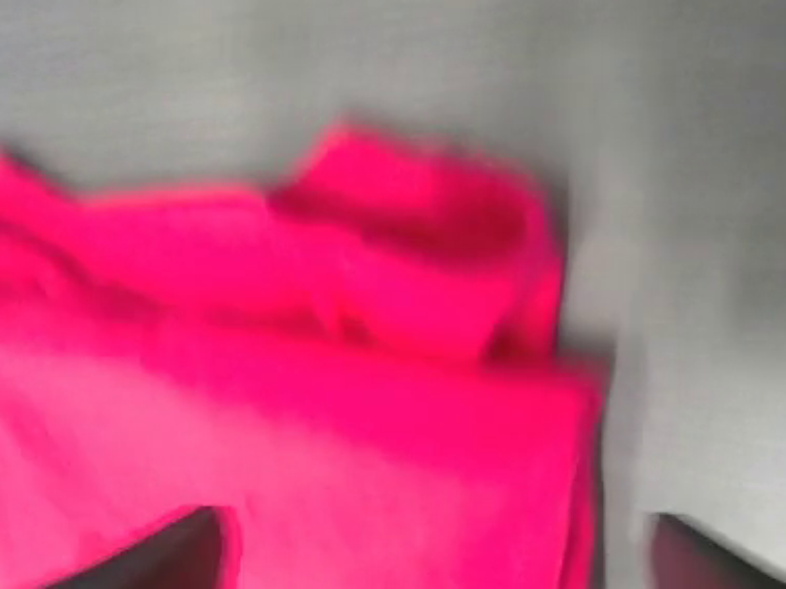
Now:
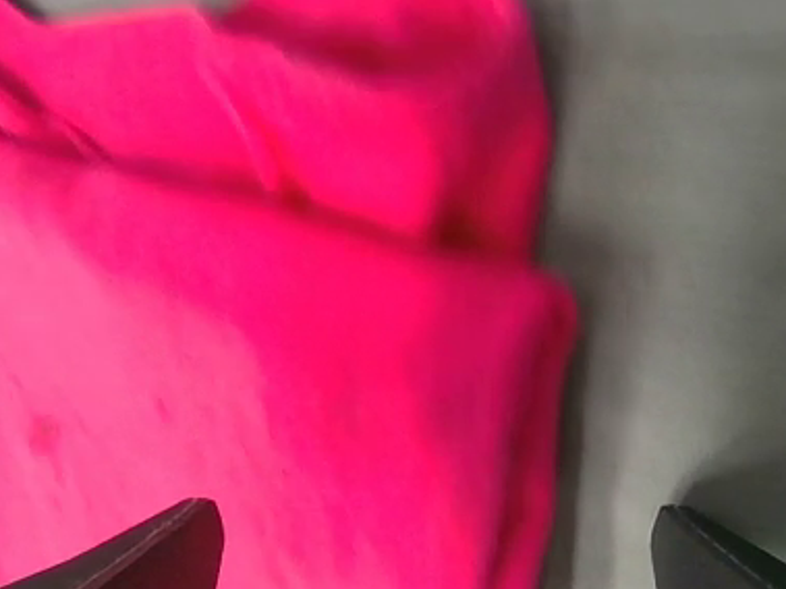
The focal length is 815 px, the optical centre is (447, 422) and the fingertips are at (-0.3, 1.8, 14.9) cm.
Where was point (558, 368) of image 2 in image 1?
[589, 437]
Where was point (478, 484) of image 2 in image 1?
[539, 530]
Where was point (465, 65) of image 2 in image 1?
[513, 248]
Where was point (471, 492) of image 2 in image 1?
[534, 537]
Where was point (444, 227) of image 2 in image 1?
[491, 347]
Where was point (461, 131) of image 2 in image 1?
[509, 289]
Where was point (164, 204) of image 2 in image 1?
[225, 344]
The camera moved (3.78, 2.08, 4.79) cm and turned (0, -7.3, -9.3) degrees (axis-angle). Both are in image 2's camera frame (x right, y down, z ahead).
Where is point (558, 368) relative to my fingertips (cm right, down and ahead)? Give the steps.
Same point in image 1: (589, 437)
Lens distortion: small
Without the rotation = (589, 437) rotated by (0, 7.3, 9.3) degrees = (694, 470)
Parallax in x = 694 - 558 = 136 px
Pixels from centre = 694 - 447 = 247 px
Depth = (focal length * move right - pixels from centre * move ahead) / parallax = (815 * 3.78 - 247 * 4.79) / 136 = (3080.7 - 1183.13) / 136 = 1897.57 / 136 = 14.0 cm
Right of the camera = (x - centre x) * depth / focal length = (558 - 447) * 14.0 / 815 = 1.9 cm
Down from the camera = (y - centre y) * depth / focal length = (368 - 422) * 14.0 / 815 = -0.9 cm
From the fingertips = (right, down, depth) - fingertips = (1.9, -0.9, 14.0) - (-0.3, 1.8, 14.9) = (2.2, -2.7, -0.9) cm
If I closed now, would that point be between the fingertips? no
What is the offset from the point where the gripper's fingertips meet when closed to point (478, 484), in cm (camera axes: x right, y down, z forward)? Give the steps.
Same point in image 1: (539, 530)
Lens distortion: small
Without the rotation = (539, 530) rotated by (0, 7.3, 9.3) degrees = (627, 555)
Parallax in x = 627 - 478 = 149 px
Pixels from centre = 627 - 447 = 180 px
Depth = (focal length * move right - pixels from centre * move ahead) / parallax = (815 * 3.78 - 180 * 4.79) / 149 = (3080.7 - 862.2) / 149 = 2218.5 / 149 = 14.9 cm
Right of the camera = (x - centre x) * depth / focal length = (478 - 447) * 14.9 / 815 = 0.6 cm
Down from the camera = (y - centre y) * depth / focal length = (484 - 422) * 14.9 / 815 = 1.1 cm
From the fingertips = (right, down, depth) - fingertips = (0.6, 1.1, 14.9) - (-0.3, 1.8, 14.9) = (0.9, -0.7, 0.0) cm
If I closed now, would that point be between the fingertips? yes
